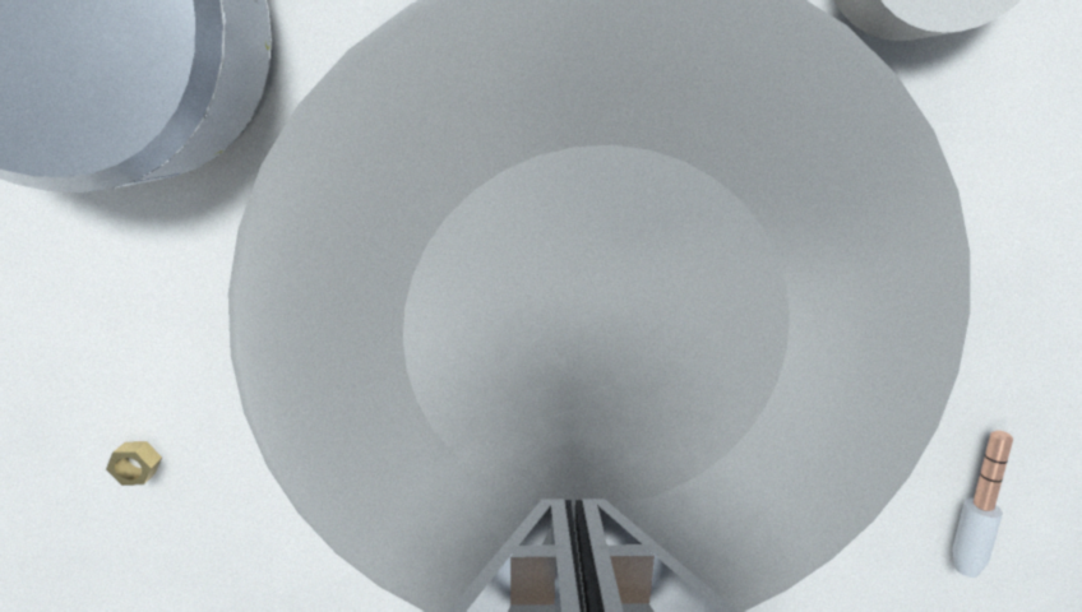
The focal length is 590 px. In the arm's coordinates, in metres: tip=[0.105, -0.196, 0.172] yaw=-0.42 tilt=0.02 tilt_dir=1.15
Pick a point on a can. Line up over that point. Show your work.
Can: at (125, 87)
Where the gripper would land: (551, 345)
Error right in the picture ≈ -0.099 m
Error up in the picture ≈ 0.074 m
Picture right, in the arm's axes = (cos(yaw), sin(yaw)) = (cos(-0.42), sin(-0.42)) = (0.913, -0.408)
Picture up, in the arm's axes = (-sin(yaw), cos(yaw)) = (0.408, 0.913)
Move = error right * picture right + error up * picture up = -0.099 * (0.913, -0.408) + 0.074 * (0.408, 0.913) = (-0.060, 0.108) m
Target = tip + move = (0.105, -0.196) + (-0.060, 0.108) = (0.045, -0.088) m
Length of the move = sqrt((-0.060)^2 + 0.108^2) = 0.124 m
Lined up to begin with (within 0.02 m)? 0.124 >= 0.02, so no
